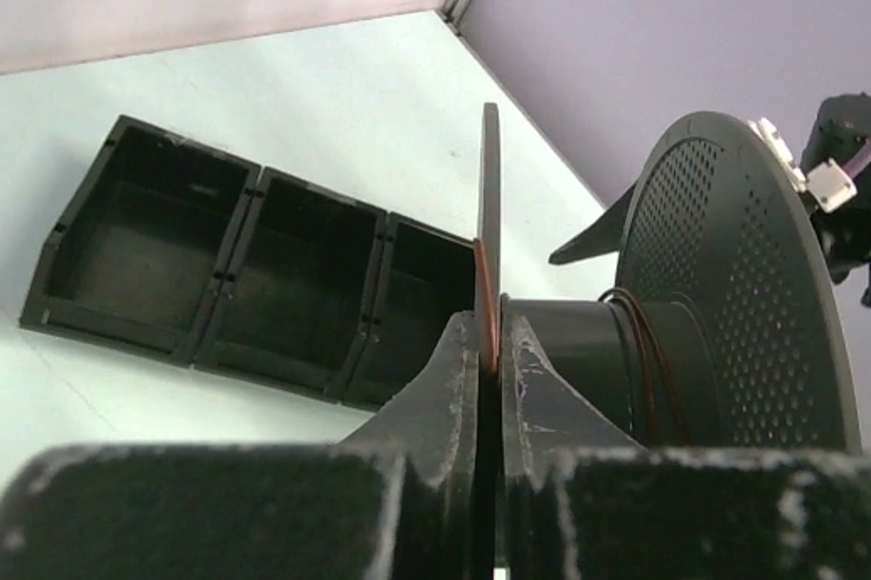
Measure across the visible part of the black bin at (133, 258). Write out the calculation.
True span ≈ 18.0 cm
Opposite edges: (104, 342), (176, 137)
Span in pixels = √((176 − 104)² + (342 − 137)²) = 217 px
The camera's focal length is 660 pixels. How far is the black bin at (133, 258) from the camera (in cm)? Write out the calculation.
Distance from the camera = focal length × true span ÷ span in pixels = 660 × 18.0 ÷ 217 = 54.7 cm
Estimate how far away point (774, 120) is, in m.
0.824
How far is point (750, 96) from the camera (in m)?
0.831
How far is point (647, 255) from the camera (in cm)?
22.2
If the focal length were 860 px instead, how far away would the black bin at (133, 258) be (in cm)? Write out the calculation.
Distance from the camera = focal length × true span ÷ span in pixels = 860 × 18.0 ÷ 217 = 71.3 cm
